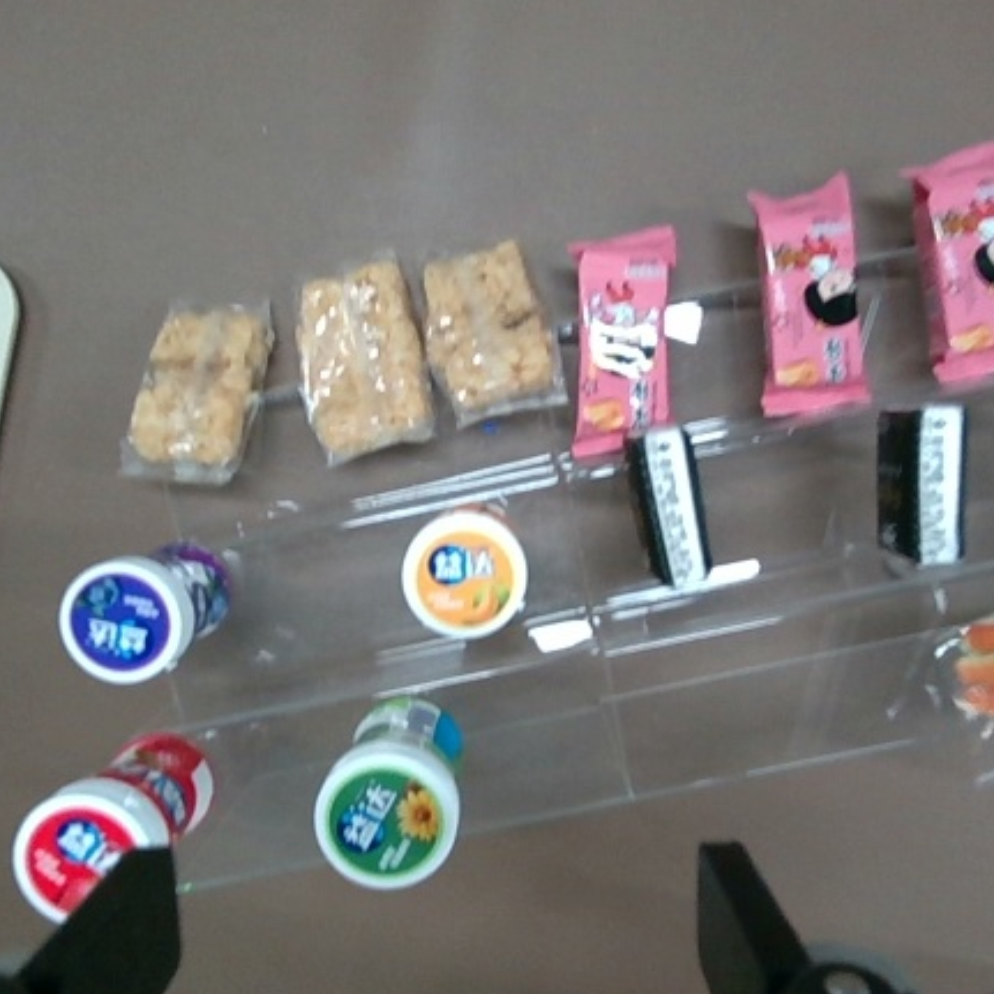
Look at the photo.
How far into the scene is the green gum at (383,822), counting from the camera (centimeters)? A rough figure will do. Roughly 34 centimeters.
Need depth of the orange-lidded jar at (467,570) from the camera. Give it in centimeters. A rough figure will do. Roughly 39 centimeters.
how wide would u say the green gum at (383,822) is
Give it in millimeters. Roughly 54 millimeters.
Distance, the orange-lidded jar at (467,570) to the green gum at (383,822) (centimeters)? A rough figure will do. Roughly 11 centimeters.
